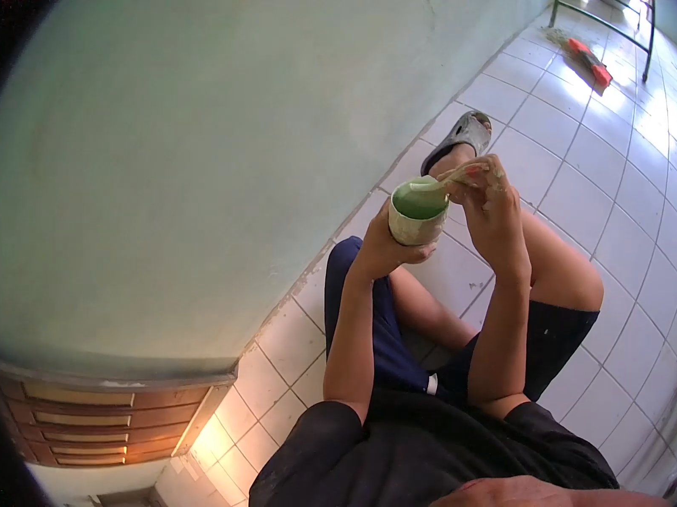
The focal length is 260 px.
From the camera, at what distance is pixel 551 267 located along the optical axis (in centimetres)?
32.0

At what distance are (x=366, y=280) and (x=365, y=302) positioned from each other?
3.7cm

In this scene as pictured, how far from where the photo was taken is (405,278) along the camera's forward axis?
0.533 meters

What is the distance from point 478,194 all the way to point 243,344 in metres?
0.848

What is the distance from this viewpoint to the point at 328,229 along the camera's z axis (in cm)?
76.4

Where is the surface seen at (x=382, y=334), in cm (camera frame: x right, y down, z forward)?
(8.5, 16.3, 49.8)

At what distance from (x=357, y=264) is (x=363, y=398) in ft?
0.769

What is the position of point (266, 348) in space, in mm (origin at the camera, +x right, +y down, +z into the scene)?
(-241, 309, 796)

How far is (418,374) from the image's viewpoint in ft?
1.523

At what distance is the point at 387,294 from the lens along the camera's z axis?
0.526m

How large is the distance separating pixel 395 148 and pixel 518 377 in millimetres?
656

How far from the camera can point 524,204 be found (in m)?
0.569

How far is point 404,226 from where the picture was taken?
0.353 metres

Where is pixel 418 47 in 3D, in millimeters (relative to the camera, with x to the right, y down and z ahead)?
(188, -532, 490)

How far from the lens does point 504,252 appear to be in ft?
0.799

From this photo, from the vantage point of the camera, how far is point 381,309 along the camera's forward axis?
20.35 inches
